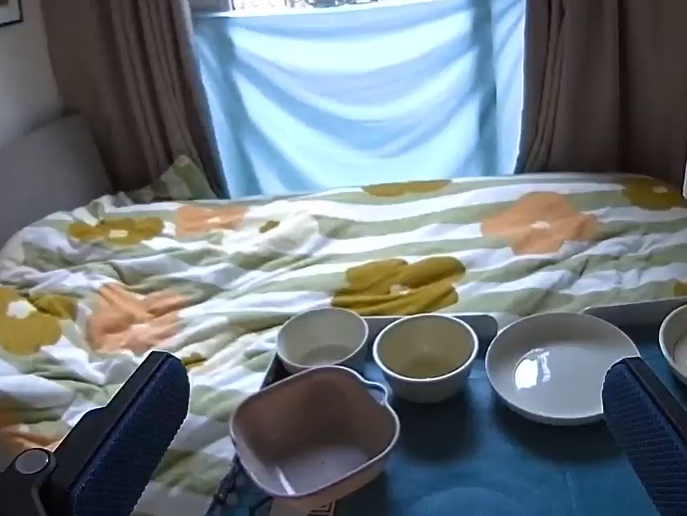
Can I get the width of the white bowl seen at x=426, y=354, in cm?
About 11.2 cm
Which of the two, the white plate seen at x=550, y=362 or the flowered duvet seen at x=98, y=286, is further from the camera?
The flowered duvet
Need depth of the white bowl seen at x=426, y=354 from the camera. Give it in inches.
About 22.3 in
